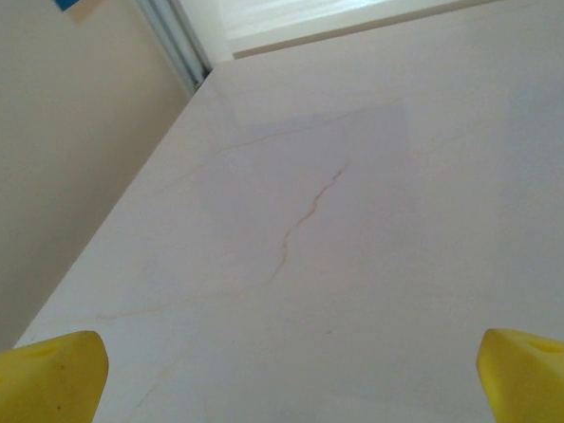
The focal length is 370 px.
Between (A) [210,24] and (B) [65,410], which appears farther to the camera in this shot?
(A) [210,24]

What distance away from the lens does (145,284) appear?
253mm

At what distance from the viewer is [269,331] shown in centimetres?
19.6

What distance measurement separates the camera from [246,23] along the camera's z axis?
0.472m

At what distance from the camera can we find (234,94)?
1.324 feet

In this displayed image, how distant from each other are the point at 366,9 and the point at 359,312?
1.217ft

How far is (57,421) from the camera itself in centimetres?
7.7

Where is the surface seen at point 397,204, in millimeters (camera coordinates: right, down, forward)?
(69, -4, 224)

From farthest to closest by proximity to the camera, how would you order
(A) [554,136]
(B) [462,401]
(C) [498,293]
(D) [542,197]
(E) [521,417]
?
(A) [554,136] → (D) [542,197] → (C) [498,293] → (B) [462,401] → (E) [521,417]

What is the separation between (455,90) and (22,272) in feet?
1.257

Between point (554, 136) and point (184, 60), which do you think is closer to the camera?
point (554, 136)

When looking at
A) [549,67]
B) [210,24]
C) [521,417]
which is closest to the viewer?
[521,417]

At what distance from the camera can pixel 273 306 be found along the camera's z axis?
0.675ft

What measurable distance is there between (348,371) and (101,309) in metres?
0.173

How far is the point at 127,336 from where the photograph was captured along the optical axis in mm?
227

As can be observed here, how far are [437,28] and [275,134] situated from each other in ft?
0.617

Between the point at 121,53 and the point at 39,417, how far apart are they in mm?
439

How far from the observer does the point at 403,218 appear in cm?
21.6

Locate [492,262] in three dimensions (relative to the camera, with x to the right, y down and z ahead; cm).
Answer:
(10.2, 2.5, 18.0)

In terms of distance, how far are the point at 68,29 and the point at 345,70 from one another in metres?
0.276

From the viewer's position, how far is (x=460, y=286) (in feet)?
0.582

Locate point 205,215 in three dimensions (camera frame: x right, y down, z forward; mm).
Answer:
(-57, 3, 279)

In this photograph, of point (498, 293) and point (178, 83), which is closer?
point (498, 293)
